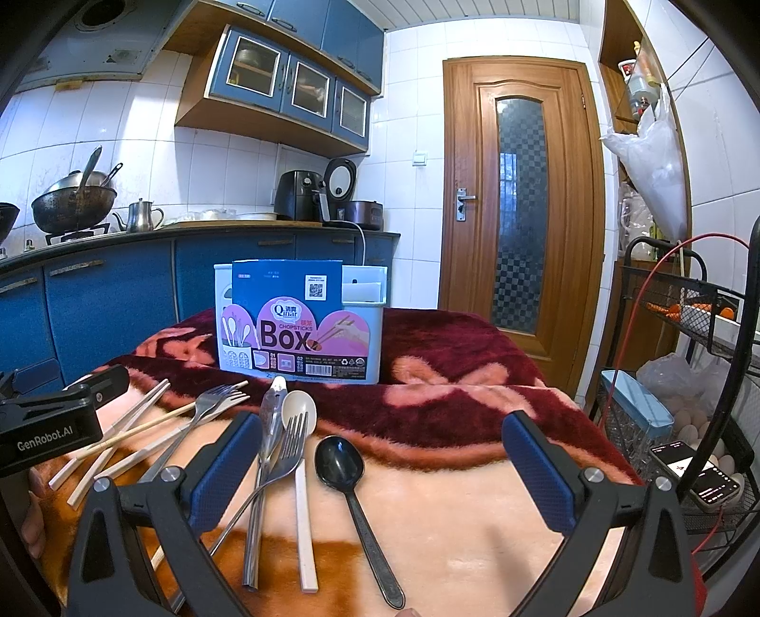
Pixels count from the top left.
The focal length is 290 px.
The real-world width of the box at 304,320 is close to 0.119m.
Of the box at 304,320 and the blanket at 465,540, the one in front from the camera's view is the blanket.
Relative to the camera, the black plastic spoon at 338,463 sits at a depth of 0.158m.
